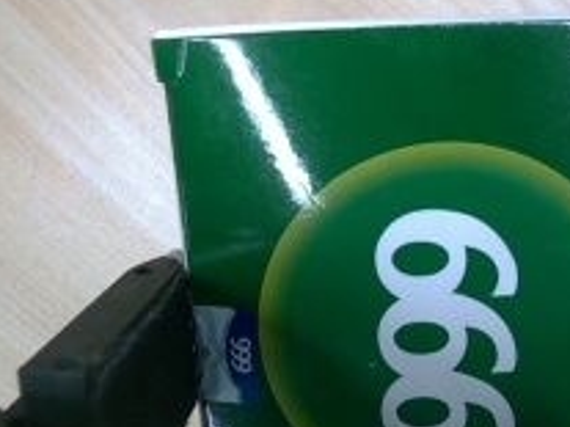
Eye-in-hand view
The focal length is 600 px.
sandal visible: No
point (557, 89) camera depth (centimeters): 7.3
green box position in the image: (436, 287)
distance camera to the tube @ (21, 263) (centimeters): Not in frame
